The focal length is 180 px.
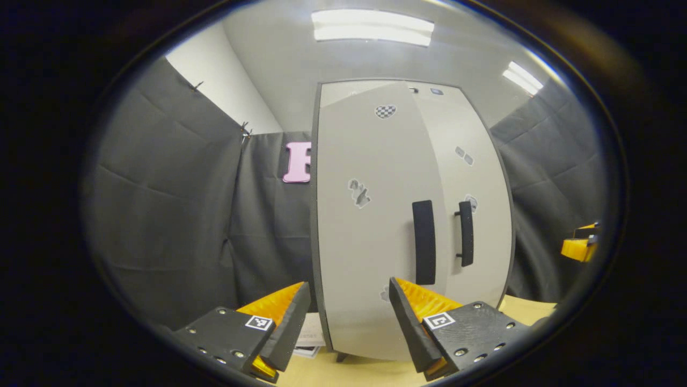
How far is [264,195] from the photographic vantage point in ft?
1.240

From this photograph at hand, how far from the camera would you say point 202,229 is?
27.4cm

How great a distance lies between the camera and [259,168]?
390 millimetres

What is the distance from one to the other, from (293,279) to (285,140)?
396mm

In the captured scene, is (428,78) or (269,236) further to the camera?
(428,78)

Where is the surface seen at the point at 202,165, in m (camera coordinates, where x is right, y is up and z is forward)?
(-0.317, 0.080, 0.285)

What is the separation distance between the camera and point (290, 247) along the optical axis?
0.361m

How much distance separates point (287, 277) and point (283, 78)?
890 millimetres

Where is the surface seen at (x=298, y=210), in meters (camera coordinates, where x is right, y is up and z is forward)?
(-0.100, -0.034, 0.379)

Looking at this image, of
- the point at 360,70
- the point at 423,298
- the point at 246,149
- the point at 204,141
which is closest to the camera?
the point at 423,298

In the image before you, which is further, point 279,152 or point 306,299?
point 279,152

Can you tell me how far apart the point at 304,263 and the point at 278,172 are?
24.9 centimetres

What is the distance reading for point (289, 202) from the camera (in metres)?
0.381

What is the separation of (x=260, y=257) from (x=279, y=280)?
0.077 meters

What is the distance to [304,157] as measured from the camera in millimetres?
404

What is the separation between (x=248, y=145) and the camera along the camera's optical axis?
1.314 feet

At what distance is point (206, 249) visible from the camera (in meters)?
0.275
